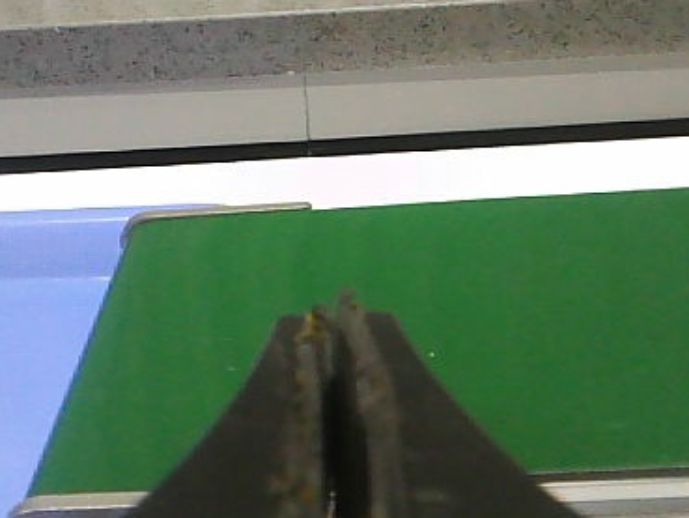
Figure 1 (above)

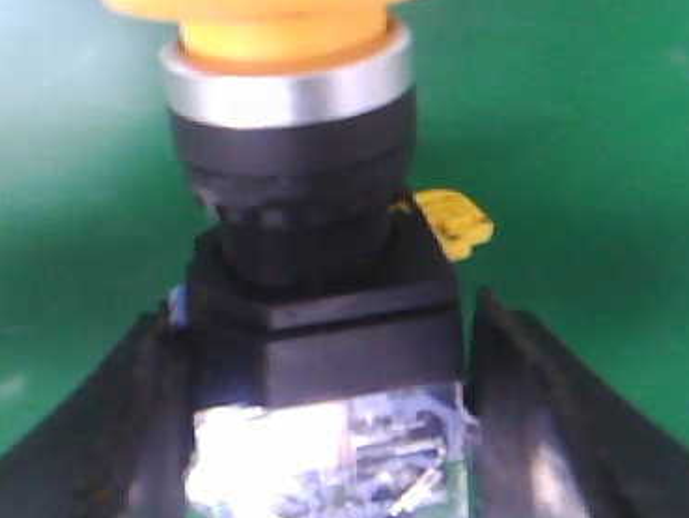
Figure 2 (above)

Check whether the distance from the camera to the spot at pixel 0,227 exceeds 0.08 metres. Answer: yep
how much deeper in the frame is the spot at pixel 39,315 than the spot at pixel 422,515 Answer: about 0.039 metres
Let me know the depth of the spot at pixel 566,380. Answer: about 0.101 metres
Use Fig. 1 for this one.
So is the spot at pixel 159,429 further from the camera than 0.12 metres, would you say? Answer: yep
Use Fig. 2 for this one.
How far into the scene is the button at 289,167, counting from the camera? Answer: about 0.104 metres
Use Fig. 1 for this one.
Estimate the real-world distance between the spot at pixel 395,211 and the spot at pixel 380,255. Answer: about 0.032 metres
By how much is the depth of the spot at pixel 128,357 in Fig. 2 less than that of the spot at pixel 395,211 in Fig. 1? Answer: 0.274 metres
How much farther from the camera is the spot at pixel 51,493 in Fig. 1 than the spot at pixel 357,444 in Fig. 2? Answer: 0.141 metres
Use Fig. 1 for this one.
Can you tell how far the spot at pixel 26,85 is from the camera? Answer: about 0.557 metres
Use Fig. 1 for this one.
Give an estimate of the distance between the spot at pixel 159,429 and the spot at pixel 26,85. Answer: about 0.345 metres
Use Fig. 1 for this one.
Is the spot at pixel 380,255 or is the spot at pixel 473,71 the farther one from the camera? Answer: the spot at pixel 473,71
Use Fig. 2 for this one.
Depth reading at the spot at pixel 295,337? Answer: about 0.112 metres
